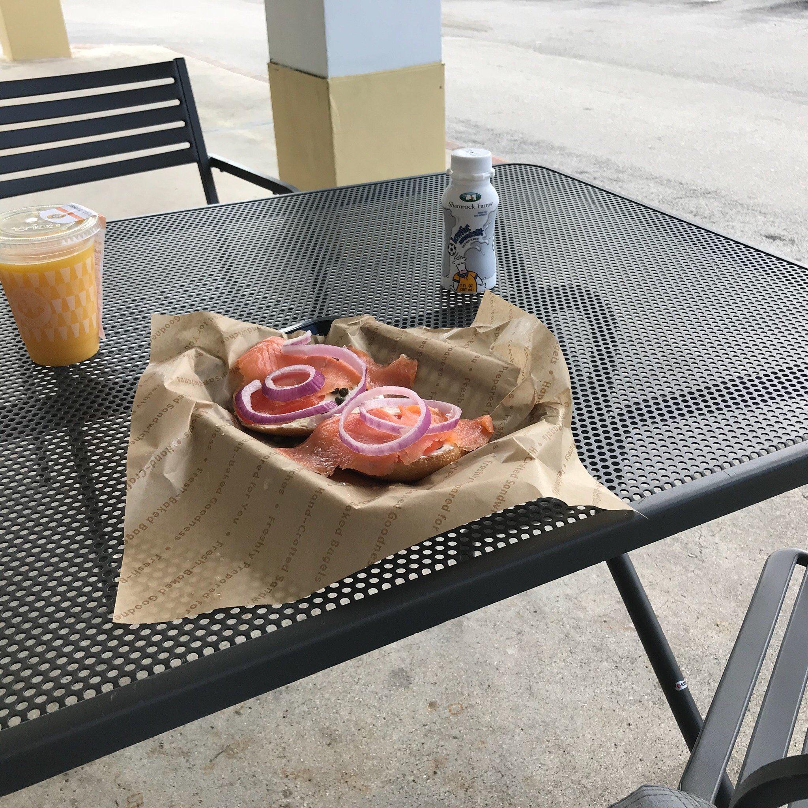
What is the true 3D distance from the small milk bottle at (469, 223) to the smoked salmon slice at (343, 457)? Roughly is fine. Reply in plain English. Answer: ~34 cm
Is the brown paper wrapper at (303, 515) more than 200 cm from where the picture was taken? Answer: No
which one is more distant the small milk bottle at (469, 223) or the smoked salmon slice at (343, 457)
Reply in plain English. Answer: The small milk bottle is deeper.
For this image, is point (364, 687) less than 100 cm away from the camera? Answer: No
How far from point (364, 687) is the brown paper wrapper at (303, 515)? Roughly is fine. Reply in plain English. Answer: About 73 cm, straight-line.
